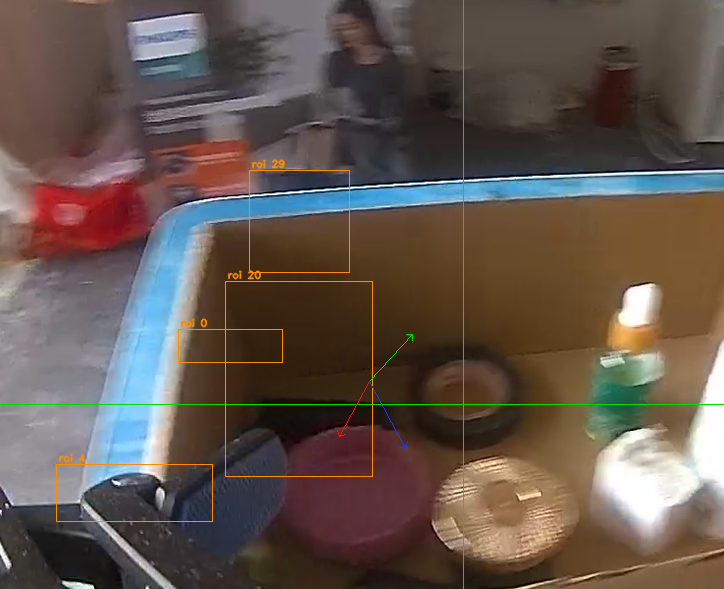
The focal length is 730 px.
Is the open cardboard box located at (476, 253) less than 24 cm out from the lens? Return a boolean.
False
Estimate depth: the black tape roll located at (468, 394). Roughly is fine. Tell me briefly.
About 42 cm.
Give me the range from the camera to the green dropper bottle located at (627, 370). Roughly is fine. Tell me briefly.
Its depth is about 36 cm.
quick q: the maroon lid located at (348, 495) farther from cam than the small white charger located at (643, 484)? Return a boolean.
True
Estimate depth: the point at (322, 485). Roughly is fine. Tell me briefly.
Depth: 38 cm.
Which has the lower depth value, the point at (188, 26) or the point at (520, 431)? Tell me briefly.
Should be the point at (520, 431).
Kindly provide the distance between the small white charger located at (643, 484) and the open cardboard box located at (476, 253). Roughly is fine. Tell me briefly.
Best guess: 16 cm.
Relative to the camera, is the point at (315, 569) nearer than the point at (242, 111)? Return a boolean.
True
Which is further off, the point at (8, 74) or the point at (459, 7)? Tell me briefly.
The point at (459, 7) is the more distant one.
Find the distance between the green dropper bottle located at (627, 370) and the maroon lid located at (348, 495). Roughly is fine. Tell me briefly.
My estimate is 16 cm.
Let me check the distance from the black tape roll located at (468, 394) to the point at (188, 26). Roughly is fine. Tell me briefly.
About 81 cm.
